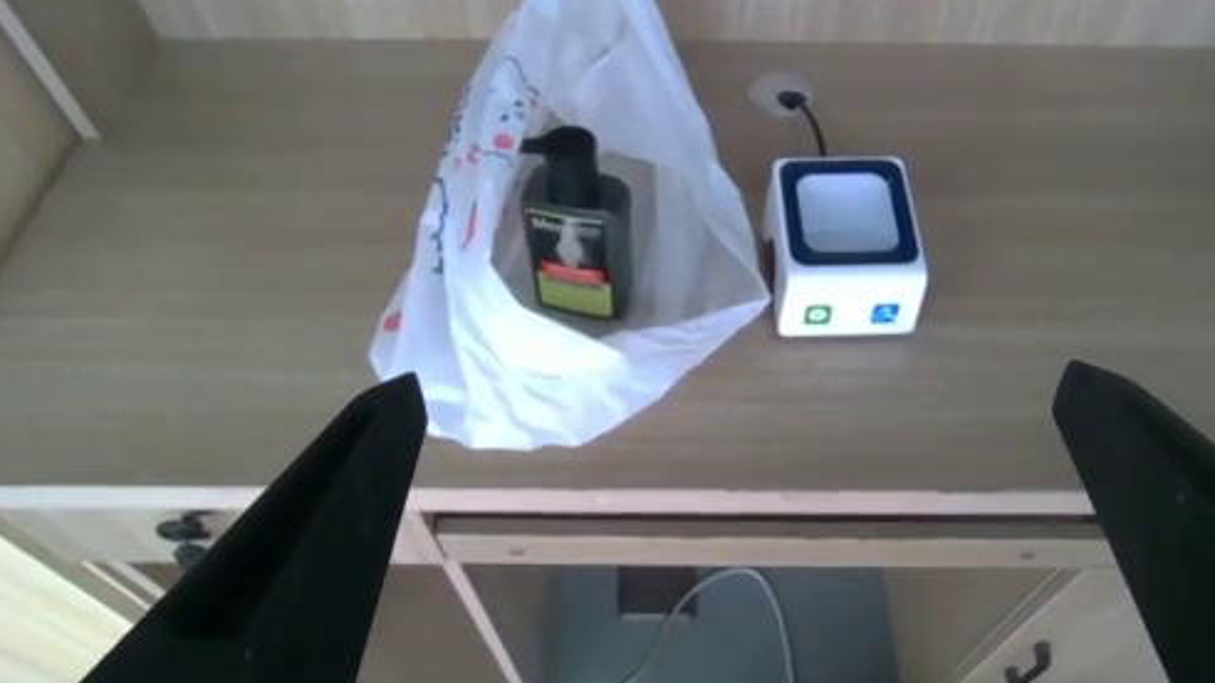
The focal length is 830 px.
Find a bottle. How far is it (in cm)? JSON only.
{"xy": [575, 196], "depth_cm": 48.6}
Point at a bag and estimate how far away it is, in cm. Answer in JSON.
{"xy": [538, 379], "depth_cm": 44.5}
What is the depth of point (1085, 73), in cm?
73.5
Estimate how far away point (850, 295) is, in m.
0.533
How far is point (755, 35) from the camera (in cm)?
74.7
